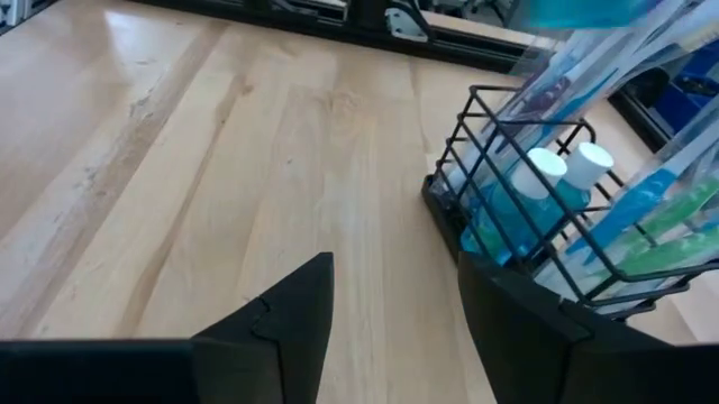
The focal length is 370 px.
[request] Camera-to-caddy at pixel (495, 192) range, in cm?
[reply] approximately 22.6 centimetres
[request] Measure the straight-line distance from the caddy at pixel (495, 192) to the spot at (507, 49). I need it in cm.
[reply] approximately 39.9 centimetres
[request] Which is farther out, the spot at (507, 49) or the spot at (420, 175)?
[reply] the spot at (507, 49)
